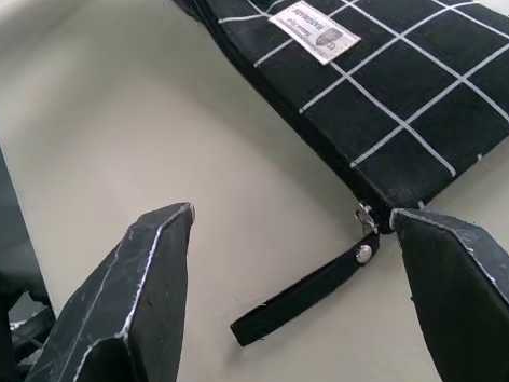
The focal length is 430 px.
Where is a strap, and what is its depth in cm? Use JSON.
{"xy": [299, 290], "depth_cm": 16.8}
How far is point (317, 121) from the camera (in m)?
0.194
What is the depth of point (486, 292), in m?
0.065
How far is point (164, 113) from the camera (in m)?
0.249
